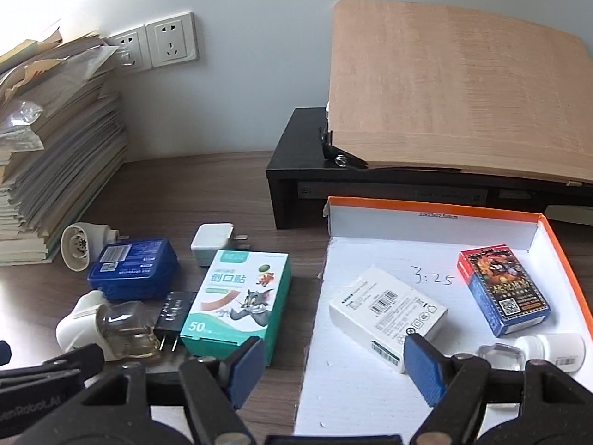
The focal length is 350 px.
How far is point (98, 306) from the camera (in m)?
0.23
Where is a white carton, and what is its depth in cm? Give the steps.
Position in the image: (378, 309)
Edge pixels: (362, 346), (407, 285)
Size in the image = sqrt((407 - 362)**2 + (346 - 285)**2) = 76 px
Real size ~ 6.1 cm
Depth = focal length * real size / size in the image = 350 * 6.1 / 76 = 28.1 cm
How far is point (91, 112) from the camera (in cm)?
40.4
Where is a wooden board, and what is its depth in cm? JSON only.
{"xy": [432, 86], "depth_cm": 33.4}
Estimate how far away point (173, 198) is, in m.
0.44
